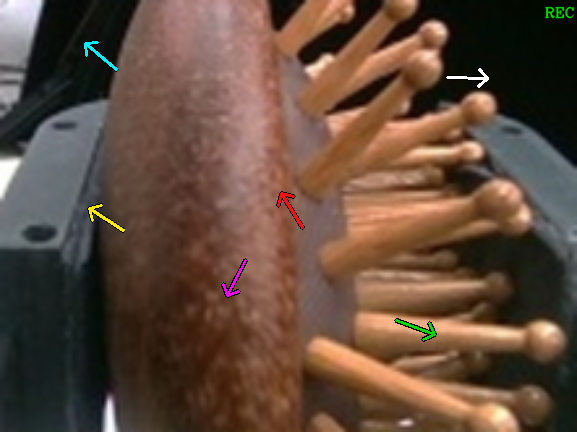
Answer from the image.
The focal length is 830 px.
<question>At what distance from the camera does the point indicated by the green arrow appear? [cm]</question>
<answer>9.3 centimeters</answer>
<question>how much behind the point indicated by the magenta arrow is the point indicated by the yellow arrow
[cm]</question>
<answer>2.0 centimeters</answer>
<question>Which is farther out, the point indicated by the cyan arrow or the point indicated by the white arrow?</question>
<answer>the point indicated by the cyan arrow</answer>
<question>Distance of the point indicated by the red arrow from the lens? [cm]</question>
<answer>7.6 centimeters</answer>
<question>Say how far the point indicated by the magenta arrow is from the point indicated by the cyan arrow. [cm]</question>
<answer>147.9 centimeters</answer>
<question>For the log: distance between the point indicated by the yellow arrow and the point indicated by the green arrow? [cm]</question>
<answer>4.0 centimeters</answer>
